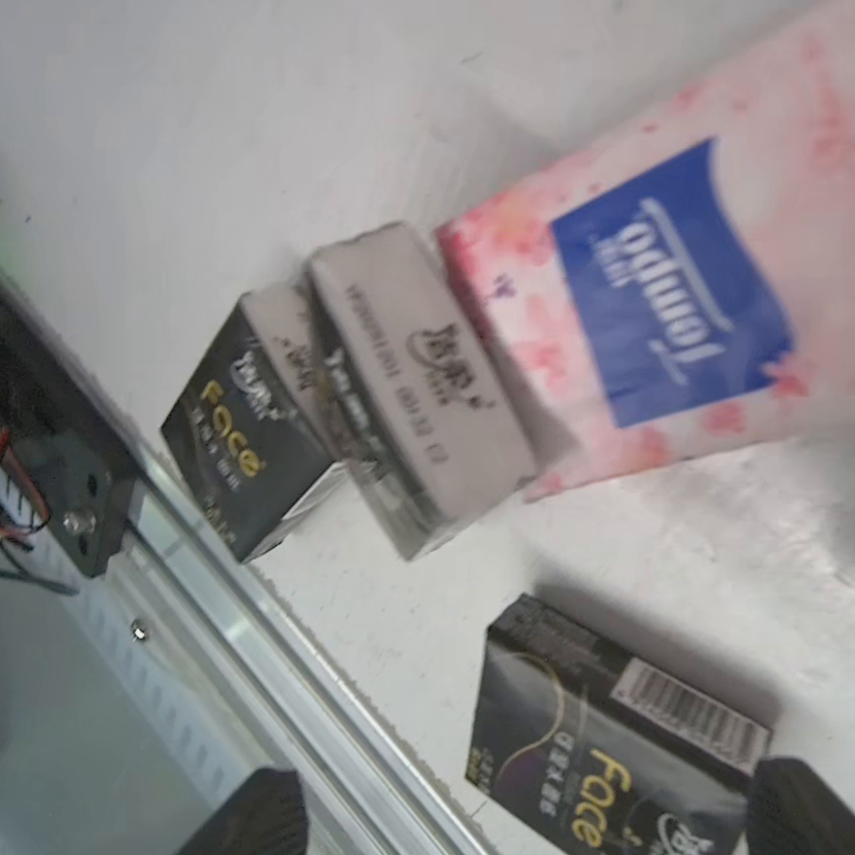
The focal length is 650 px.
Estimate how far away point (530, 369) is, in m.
0.110
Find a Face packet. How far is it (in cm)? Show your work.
Location: (602, 764)
Edges: (559, 848), (656, 667)
Apparent size = √((656 − 559)² + (848 − 667)²) = 205 px
Physical size ≈ 4.6 cm
Depth = focal length × physical size / apparent size = 650 × 4.6 / 205 = 14.6 cm
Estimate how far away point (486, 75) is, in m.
0.126
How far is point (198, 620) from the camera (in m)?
0.246
